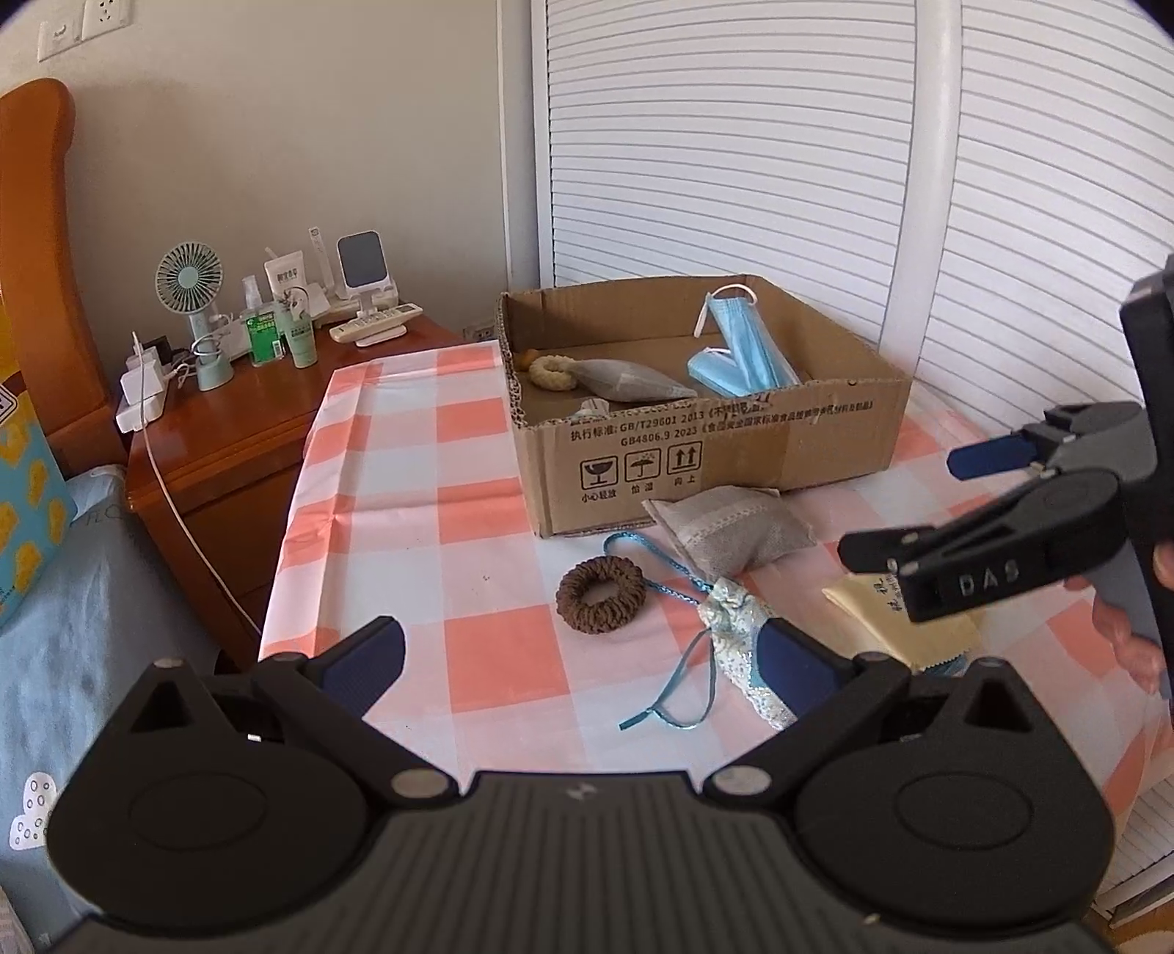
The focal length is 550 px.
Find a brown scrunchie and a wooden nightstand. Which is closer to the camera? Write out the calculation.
Brown scrunchie: pixel (617, 610), depth ≈ 26.2 cm
Wooden nightstand: pixel (230, 445), depth ≈ 51.7 cm
Comparison: 26.2 < 51.7
Answer: brown scrunchie
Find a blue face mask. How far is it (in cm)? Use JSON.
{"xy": [752, 365], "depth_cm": 36.6}
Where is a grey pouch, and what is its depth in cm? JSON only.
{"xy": [727, 531], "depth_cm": 28.3}
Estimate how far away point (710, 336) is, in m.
0.52
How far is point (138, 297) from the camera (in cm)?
64.3
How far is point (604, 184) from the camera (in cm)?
83.9
